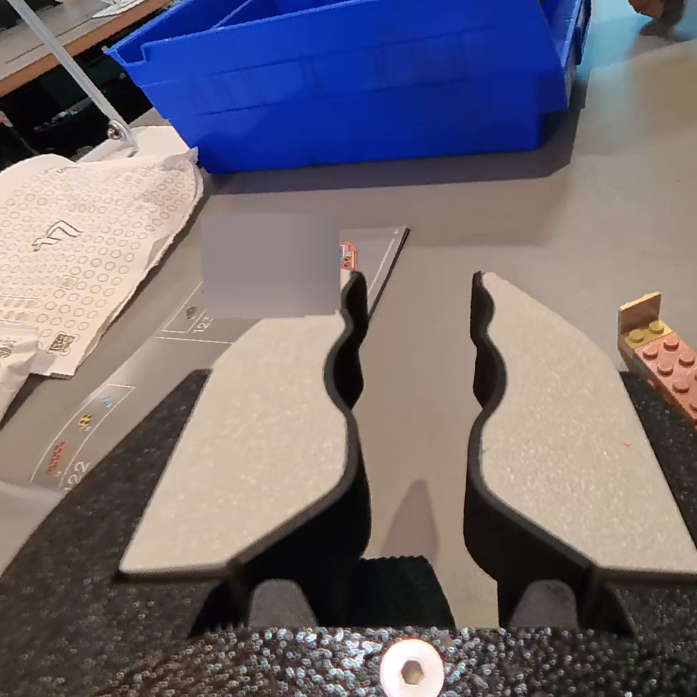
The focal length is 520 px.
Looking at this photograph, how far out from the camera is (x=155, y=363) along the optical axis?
28.3 cm

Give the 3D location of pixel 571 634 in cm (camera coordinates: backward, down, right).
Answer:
(-5.1, 2.9, 2.3)

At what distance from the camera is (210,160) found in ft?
1.359

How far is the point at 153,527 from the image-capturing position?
0.071 meters

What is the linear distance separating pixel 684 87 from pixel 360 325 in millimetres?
310

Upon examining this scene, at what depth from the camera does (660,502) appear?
0.065 m

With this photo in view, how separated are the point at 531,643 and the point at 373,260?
24.4 cm

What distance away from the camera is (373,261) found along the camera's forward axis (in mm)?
280

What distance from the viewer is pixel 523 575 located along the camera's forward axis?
0.069 m

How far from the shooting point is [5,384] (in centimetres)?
30.0

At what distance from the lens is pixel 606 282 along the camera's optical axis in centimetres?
21.6

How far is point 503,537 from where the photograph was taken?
6.8 cm

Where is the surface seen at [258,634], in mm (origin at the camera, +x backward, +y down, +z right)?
(-56, 29, -8)

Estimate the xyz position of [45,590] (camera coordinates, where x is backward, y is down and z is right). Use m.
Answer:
(-0.066, 0.027, -0.034)
